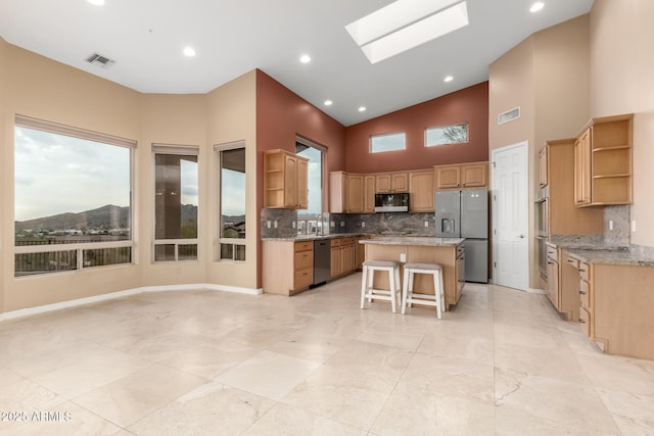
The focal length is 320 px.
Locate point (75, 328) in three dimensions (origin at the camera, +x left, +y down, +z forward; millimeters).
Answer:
(2927, 1282, 3662)

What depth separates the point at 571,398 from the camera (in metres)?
2.16

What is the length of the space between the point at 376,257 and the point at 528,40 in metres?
4.52

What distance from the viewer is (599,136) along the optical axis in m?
3.60

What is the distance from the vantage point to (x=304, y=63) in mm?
5262

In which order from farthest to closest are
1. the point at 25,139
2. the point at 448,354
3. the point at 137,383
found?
the point at 25,139 > the point at 448,354 > the point at 137,383

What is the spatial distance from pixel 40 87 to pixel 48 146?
2.60ft

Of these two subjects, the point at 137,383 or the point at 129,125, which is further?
the point at 129,125

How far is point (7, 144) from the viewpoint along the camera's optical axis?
400 cm

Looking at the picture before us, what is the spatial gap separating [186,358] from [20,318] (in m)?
2.93

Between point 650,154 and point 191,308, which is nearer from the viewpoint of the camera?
point 650,154

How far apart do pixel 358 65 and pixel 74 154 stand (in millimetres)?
4789

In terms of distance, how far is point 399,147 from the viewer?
313 inches

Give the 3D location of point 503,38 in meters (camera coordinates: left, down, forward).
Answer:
(-2.97, -3.03, 5.32)

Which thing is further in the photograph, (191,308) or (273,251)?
(273,251)

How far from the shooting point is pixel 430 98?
7.44 meters

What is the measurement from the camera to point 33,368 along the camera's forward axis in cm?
265

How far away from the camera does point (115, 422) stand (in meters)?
1.93

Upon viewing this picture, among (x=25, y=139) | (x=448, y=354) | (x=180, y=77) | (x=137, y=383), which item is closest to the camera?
(x=137, y=383)

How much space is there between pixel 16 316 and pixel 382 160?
7.31 metres

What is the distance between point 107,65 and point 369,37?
3955 mm

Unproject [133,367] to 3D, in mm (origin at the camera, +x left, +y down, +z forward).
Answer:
(1637, 1261, 2664)

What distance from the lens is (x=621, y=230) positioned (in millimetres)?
3670
